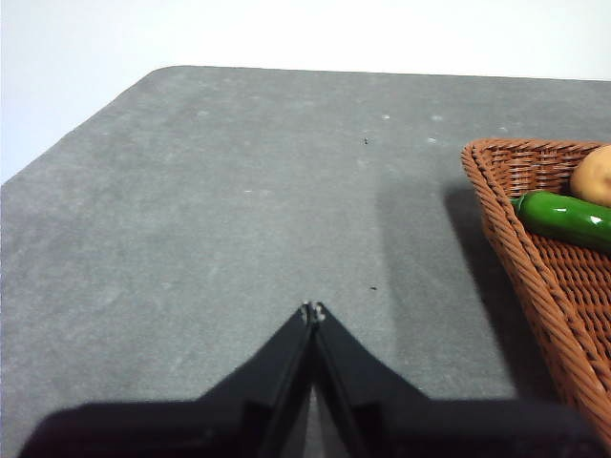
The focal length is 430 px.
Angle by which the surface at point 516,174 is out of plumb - 20 degrees
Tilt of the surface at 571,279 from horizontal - 1 degree
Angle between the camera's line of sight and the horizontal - 36 degrees
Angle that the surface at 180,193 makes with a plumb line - 90 degrees
